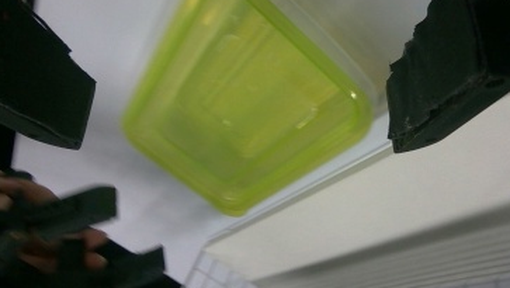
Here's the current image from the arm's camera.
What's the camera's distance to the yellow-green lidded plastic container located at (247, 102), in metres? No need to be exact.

0.23

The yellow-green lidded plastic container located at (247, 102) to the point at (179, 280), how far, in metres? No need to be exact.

0.40

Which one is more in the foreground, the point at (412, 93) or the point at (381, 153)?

point at (412, 93)

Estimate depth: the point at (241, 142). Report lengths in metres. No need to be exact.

0.26

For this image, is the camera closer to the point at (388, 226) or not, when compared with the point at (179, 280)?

Yes

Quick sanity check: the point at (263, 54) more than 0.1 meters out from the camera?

Yes

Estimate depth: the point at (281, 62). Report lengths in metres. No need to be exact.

0.20

